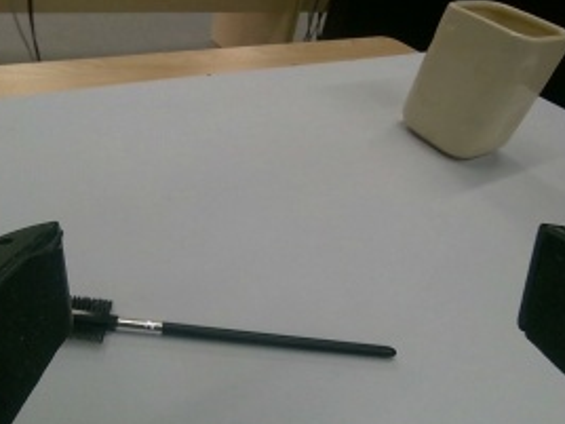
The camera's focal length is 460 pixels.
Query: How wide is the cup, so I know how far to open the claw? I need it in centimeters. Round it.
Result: 10 cm.
